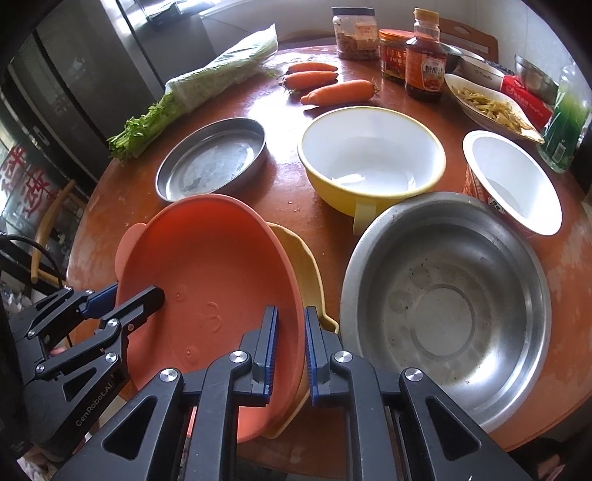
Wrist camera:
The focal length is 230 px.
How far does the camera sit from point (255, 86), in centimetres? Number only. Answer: 34.6
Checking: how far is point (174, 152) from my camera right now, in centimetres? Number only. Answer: 24.5
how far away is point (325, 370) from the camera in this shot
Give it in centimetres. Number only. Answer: 7.4
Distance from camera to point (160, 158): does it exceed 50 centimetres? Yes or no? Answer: No
